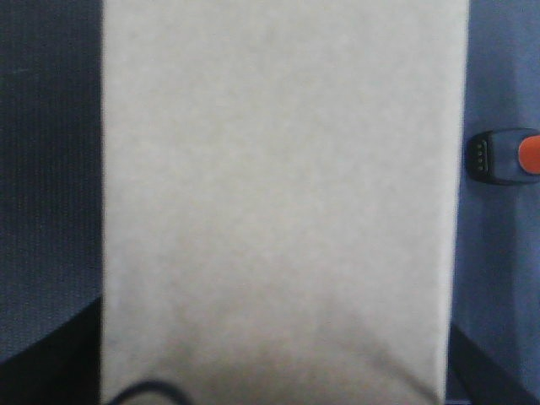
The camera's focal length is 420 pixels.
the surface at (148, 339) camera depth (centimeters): 7
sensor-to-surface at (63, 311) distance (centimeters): 18
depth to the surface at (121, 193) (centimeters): 7
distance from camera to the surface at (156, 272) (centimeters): 7
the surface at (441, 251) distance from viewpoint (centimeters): 7
